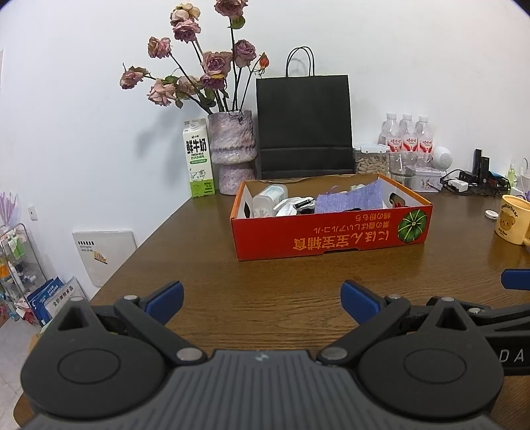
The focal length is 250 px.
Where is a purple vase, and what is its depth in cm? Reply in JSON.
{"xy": [232, 144], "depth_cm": 64.2}
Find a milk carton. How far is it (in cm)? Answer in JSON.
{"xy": [194, 135], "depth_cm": 67.0}
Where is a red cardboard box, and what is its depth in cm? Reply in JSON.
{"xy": [400, 224], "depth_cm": 34.4}
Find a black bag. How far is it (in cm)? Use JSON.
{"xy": [304, 115], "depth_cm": 61.0}
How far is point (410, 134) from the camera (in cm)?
65.8
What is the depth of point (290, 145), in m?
0.644
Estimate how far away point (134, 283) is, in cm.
33.9
